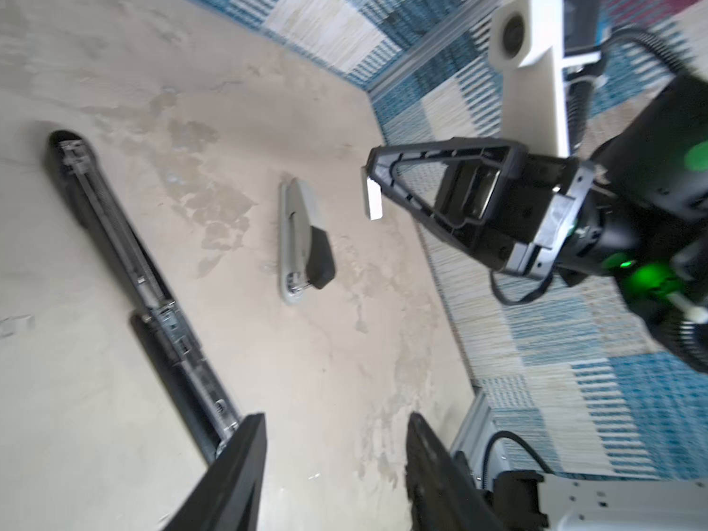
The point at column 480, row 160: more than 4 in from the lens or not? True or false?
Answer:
True
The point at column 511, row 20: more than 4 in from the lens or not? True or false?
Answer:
True
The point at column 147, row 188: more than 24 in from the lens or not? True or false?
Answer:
False
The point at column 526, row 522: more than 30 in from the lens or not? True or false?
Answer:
False
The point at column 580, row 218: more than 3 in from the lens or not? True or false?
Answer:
True
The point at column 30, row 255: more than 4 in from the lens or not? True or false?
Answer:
True
